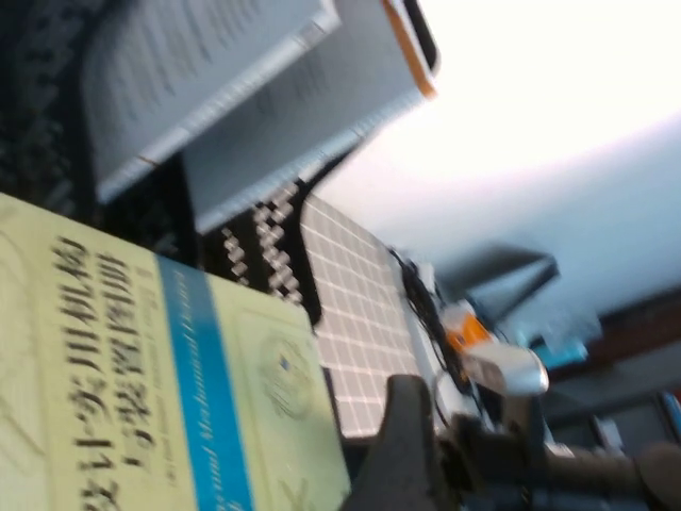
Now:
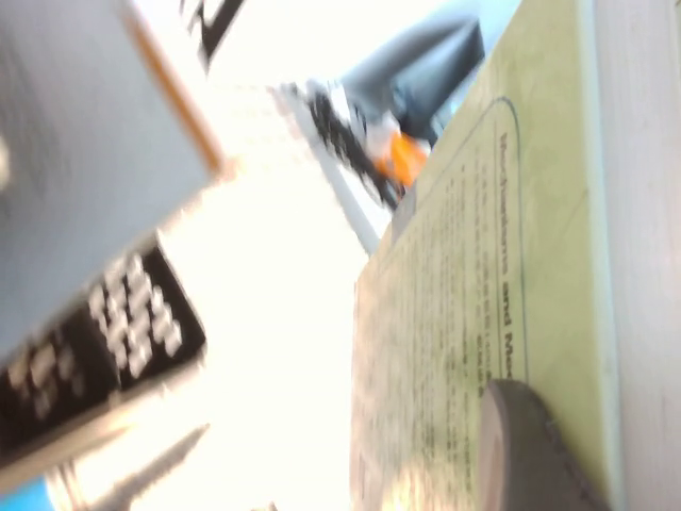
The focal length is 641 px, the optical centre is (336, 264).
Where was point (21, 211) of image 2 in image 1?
[282, 119]
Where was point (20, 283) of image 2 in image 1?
[262, 167]
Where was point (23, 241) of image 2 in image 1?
[276, 138]
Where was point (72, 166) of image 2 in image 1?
[329, 91]
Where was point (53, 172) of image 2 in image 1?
[314, 95]
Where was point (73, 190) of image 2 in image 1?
[325, 106]
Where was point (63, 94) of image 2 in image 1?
[338, 48]
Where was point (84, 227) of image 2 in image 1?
[324, 129]
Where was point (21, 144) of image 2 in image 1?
[298, 77]
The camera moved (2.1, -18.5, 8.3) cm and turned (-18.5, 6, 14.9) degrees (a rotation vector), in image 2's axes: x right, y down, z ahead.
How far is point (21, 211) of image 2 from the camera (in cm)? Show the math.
Same point in image 1: (282, 119)
Lens distortion: small
Without the rotation = (282, 119) rotated by (18.5, -6, -14.9) degrees = (130, -95)
Shift in y = -95 - 211 = -306 px
Pixels from centre = -95 - 264 = -359 px
Depth = (focal length · move down - pixels from centre · move ahead) / shift = (641 · (-18.5) - (-359) · 8.3) / (-306) = (-11858.5 - (-2979.7)) / (-306) = -8878.8 / (-306) = 29.0 cm
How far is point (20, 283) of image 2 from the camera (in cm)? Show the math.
Same point in image 1: (262, 167)
Lens distortion: small
Without the rotation = (262, 167) rotated by (18.5, -6, -14.9) degrees = (127, -30)
Shift in y = -30 - 283 = -313 px
Pixels from centre = -30 - 264 = -294 px
Depth = (focal length · move down - pixels from centre · move ahead) / shift = (641 · (-18.5) - (-294) · 8.3) / (-313) = (-11858.5 - (-2440.2)) / (-313) = -9418.3 / (-313) = 30.1 cm
